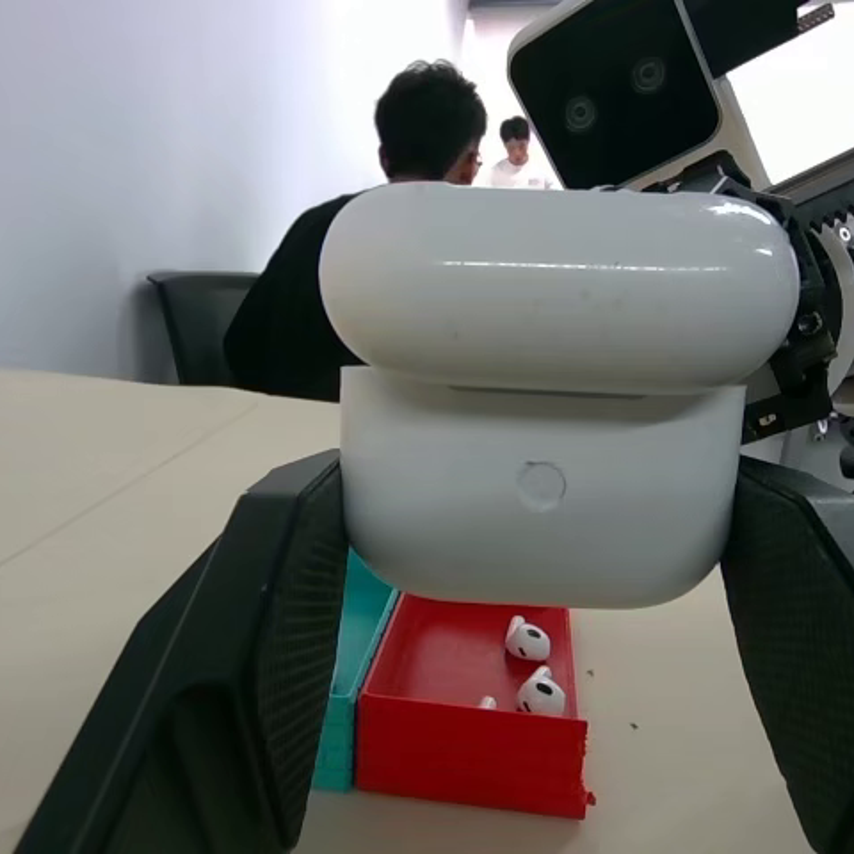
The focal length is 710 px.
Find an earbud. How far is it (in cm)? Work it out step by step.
Location: (527, 641)
Endpoints: (508, 633), (551, 646)
Apparent size = sqrt((551 - 508)^2 + (646 - 633)^2) = 45 px
Physical size ≈ 1.9 cm
Distance from the camera = focal length * physical size / apparent size = 710 * 1.9 / 45 = 30.0 cm
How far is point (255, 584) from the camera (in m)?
0.066
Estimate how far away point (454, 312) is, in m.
0.073
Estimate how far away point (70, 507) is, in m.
0.404
